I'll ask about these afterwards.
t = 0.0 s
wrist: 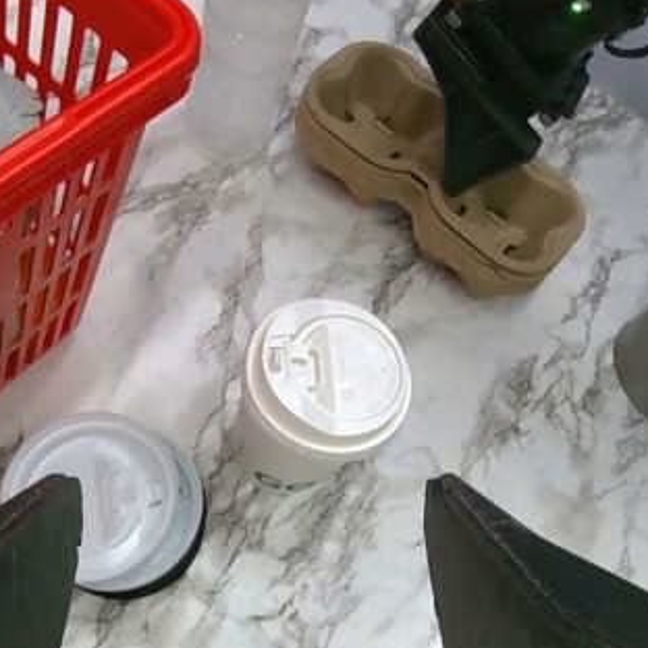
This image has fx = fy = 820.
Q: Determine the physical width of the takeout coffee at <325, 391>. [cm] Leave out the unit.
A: 8.4
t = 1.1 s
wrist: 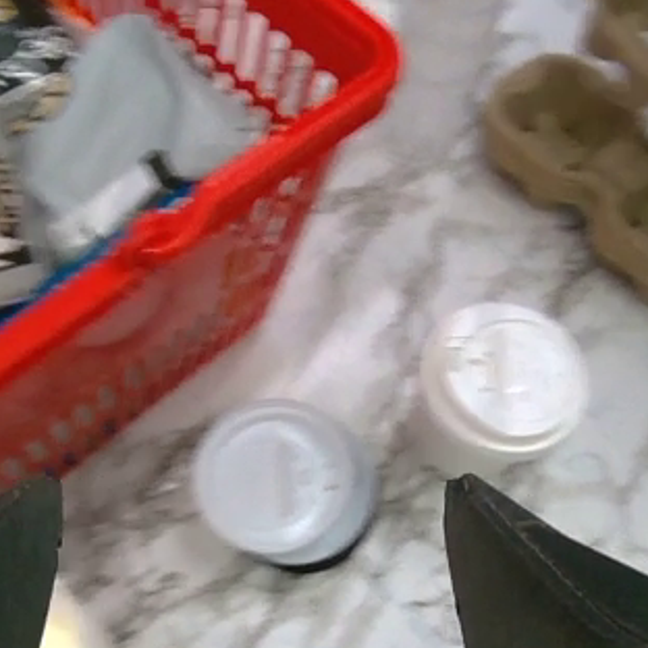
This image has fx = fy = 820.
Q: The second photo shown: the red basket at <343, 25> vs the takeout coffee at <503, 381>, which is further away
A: takeout coffee
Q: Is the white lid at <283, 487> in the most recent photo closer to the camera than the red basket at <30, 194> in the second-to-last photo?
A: no
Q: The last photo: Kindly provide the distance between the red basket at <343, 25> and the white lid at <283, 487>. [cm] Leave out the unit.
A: 24.9
